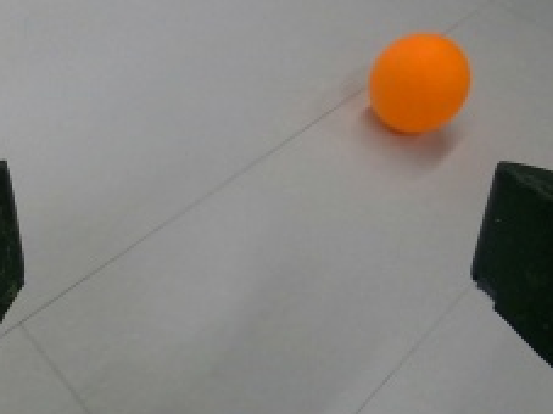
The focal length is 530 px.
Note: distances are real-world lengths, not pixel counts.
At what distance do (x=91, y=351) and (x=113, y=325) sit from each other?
0.036 feet

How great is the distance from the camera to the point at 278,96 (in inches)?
9.72

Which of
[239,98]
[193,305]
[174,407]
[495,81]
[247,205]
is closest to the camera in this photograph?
[174,407]

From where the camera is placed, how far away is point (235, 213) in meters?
0.201

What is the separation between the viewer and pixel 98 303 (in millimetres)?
168

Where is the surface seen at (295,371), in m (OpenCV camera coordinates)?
(0.006, 0.052, 0.165)

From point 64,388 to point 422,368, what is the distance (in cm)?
11.2

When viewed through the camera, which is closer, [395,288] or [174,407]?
[174,407]

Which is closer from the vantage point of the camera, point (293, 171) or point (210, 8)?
point (293, 171)

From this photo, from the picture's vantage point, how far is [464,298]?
0.193 m

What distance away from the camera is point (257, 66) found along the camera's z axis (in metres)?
0.258

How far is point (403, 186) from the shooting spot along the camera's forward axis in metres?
0.223

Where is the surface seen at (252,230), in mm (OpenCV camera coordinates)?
(-10, 9, 197)

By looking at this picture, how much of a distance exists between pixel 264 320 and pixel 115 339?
49 millimetres

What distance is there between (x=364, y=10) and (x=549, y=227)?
245 mm

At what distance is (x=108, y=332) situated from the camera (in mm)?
162

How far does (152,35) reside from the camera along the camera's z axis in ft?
0.862

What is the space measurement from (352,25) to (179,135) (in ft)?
0.407

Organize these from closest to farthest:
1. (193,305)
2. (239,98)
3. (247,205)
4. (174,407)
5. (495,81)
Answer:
(174,407) < (193,305) < (247,205) < (239,98) < (495,81)

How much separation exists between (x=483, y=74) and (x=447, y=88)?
74 mm

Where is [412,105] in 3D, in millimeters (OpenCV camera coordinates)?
(53, -40, 220)

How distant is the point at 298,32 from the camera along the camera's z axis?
28.0 centimetres

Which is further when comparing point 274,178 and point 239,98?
point 239,98
